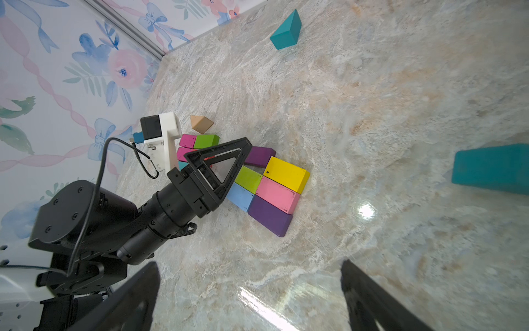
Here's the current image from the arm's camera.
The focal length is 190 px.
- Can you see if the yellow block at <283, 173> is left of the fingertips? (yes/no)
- No
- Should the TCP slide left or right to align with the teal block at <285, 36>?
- Right
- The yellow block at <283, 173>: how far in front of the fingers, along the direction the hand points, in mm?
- 168mm
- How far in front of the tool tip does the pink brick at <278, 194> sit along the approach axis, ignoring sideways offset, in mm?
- 152mm
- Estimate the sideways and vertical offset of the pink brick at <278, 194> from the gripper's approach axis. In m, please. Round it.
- 0.03m to the right; 0.06m down
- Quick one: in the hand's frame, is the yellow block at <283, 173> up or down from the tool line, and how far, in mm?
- 38mm down
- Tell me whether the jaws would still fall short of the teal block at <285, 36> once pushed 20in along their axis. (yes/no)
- No
